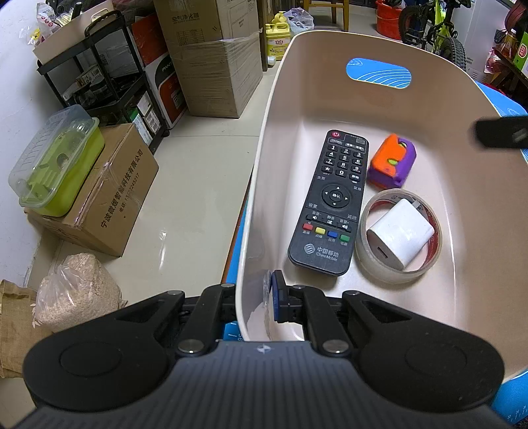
- Moving the green container at x=65, y=149 which way, left or right, would make it less off-centre in the picture?
1: right 2: left
- 1: right
- Where, left or right, would the white charger block at x=400, y=234 be in a left-right mirrored copy of the picture?
1: left 2: right
- 1: left
- Suppose a robot drags the white charger block at x=400, y=234 a little to the right. Relative to the image, is that away from the centre or toward the centre?
1: away from the centre 2: toward the centre
- 1: away from the centre
